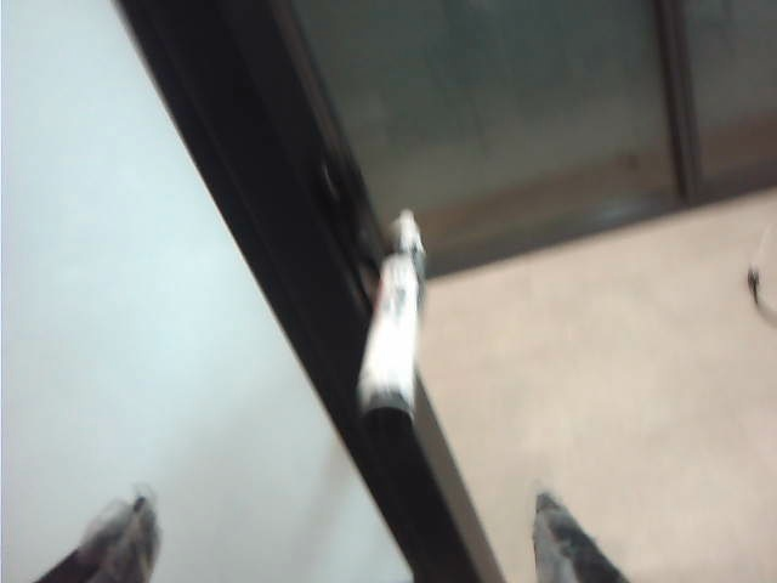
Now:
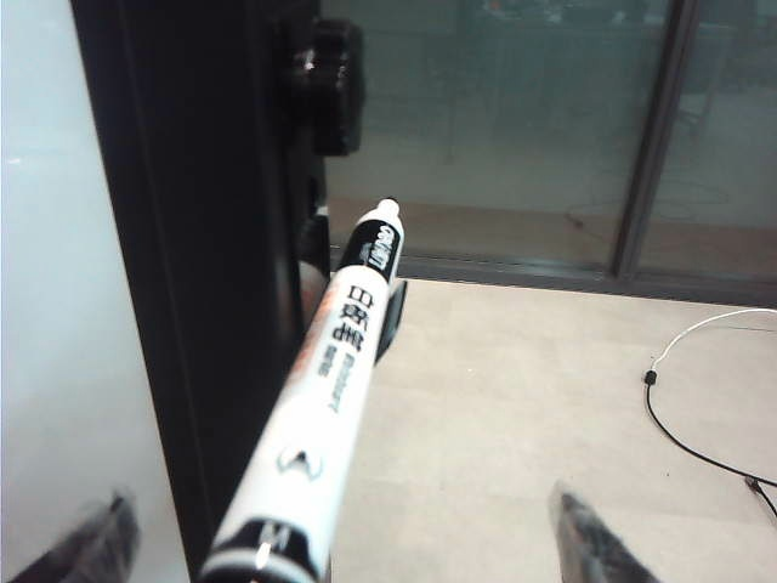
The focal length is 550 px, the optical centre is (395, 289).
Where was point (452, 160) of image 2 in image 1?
[485, 145]
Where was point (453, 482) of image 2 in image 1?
[588, 436]
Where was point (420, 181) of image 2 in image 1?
[463, 175]
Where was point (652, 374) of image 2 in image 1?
[753, 273]
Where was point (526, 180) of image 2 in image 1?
[562, 136]
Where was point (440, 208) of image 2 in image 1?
[489, 192]
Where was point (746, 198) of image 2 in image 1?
out of view
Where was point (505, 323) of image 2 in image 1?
[590, 276]
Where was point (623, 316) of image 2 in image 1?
[706, 229]
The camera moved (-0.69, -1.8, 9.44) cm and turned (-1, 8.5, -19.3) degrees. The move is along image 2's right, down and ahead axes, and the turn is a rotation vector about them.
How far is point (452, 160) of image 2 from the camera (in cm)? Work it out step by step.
Match in image 1: (485, 145)
Lens distortion: small
Corrected for the turn = (485, 145) rotated by (1, -8.5, 19.3) degrees = (448, 162)
Parallax in x = 448 − 452 = -4 px, too small to triangulate
Depth ≈ 183.5 cm
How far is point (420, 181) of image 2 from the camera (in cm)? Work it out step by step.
Match in image 1: (463, 175)
Lens distortion: small
Corrected for the turn = (463, 175) rotated by (1, -8.5, 19.3) degrees = (418, 182)
Parallax in x = 418 − 420 = -2 px, too small to triangulate
Depth ≈ 187.8 cm
